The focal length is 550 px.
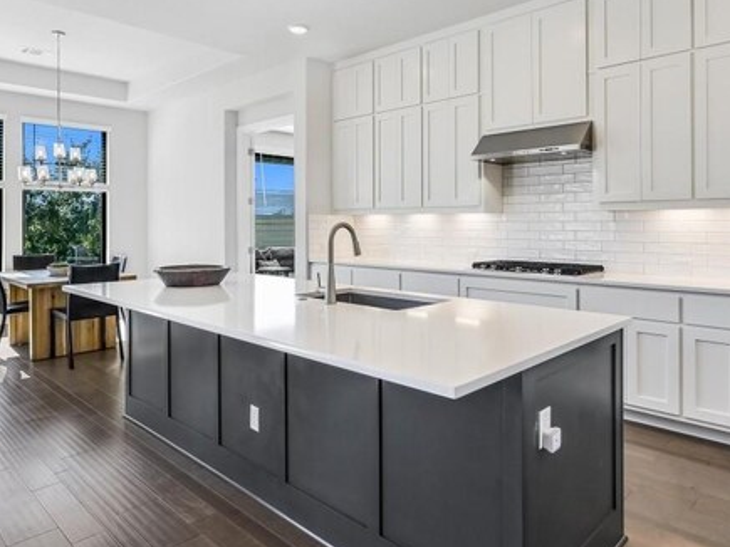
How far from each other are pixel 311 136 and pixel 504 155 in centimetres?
218

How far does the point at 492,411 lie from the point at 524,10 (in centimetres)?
335

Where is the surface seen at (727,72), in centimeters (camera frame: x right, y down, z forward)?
(212, -117, 297)

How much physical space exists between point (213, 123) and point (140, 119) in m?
2.05

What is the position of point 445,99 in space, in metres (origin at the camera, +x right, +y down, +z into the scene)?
(0.69, -1.48, 4.51)

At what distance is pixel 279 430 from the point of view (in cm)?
250

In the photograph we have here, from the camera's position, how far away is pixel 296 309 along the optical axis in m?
2.57

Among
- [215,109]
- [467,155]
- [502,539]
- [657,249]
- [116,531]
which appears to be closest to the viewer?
[502,539]

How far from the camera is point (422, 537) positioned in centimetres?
192

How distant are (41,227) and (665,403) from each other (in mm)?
7634

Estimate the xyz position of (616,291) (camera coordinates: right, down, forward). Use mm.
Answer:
(1583, 105, 3345)

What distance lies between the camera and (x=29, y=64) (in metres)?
6.64

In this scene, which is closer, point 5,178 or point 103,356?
point 103,356

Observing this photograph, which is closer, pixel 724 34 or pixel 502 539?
pixel 502 539

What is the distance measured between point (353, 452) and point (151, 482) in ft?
4.35

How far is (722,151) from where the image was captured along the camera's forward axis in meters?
3.04

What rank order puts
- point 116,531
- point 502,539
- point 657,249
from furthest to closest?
point 657,249
point 116,531
point 502,539

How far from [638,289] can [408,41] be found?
295 cm

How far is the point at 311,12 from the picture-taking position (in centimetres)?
414

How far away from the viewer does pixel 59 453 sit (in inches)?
130

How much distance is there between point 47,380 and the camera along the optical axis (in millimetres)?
4770

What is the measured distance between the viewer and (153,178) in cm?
830

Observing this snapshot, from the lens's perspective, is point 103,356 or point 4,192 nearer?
point 103,356
